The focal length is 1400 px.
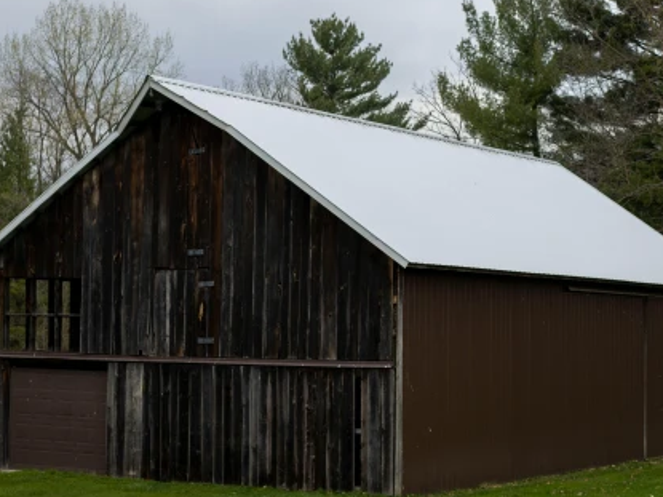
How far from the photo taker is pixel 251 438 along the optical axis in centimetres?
2158

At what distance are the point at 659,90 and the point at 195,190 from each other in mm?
25327

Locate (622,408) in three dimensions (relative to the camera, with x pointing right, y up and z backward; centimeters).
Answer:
(528, -290, -2515)

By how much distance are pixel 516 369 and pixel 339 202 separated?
4.19 metres

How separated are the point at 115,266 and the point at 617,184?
2503 cm

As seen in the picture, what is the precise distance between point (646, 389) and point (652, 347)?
2.70 feet

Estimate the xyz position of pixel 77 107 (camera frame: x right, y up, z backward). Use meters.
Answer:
(-9.29, 5.15, -51.88)

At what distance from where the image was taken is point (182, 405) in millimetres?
22518

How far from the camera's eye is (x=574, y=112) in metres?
47.7

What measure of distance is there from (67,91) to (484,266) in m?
34.9

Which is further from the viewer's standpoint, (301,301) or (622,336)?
(622,336)

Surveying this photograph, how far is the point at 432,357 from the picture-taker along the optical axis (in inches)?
804

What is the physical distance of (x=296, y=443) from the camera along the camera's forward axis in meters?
21.0

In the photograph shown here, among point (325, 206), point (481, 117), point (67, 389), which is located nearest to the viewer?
point (325, 206)

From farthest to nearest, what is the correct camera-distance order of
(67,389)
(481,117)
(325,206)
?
(481,117), (67,389), (325,206)

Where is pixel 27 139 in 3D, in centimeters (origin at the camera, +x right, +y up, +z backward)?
(-1176, 421, -5503)

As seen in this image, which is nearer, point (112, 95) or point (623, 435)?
point (623, 435)

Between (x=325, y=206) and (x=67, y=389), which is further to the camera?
(x=67, y=389)

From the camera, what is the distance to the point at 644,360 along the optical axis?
25.9 m

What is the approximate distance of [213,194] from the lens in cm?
2234

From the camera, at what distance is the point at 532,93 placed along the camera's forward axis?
47.6 m

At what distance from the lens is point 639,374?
2580 cm

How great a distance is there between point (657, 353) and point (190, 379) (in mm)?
9324
